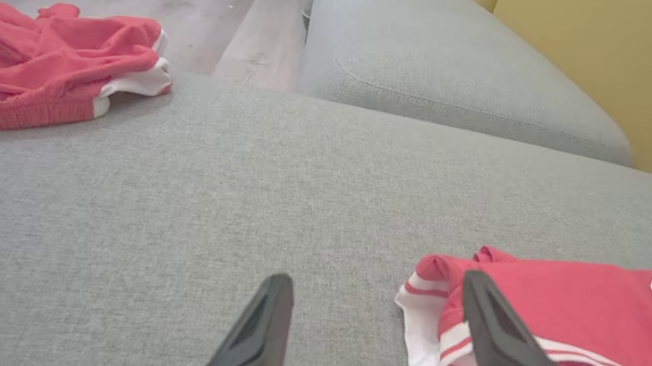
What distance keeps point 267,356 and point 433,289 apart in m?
0.142

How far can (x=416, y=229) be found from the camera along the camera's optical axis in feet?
0.893

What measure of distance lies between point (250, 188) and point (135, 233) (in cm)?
7.3

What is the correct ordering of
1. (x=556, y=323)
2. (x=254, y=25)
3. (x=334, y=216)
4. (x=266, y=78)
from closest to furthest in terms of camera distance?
(x=556, y=323) → (x=334, y=216) → (x=266, y=78) → (x=254, y=25)

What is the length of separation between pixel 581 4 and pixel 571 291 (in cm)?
110.3

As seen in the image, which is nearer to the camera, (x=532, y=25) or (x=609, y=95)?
(x=609, y=95)

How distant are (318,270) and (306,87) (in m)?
0.600

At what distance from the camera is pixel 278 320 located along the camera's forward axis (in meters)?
0.091

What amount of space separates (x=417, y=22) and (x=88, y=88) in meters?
0.743

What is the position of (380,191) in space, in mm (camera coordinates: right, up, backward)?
(38, -6, -303)

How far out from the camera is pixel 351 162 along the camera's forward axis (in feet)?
1.079

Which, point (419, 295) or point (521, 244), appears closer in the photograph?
point (419, 295)

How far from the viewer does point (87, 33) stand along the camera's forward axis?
0.360 meters

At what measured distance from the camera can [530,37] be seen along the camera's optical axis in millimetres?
1268

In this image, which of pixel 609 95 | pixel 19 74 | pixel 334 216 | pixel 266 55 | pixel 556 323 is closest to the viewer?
pixel 556 323

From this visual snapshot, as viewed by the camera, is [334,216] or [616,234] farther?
[616,234]

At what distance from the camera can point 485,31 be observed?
40.30 inches

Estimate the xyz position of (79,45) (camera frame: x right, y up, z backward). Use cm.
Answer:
(-18.1, 10.0, -35.6)

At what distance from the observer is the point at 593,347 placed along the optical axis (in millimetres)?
177

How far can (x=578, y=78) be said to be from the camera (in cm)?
99.0

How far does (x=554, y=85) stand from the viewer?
0.802 m

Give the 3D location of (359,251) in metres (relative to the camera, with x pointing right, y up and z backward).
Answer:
(0.019, -0.039, -0.247)

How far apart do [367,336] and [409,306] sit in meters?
0.029
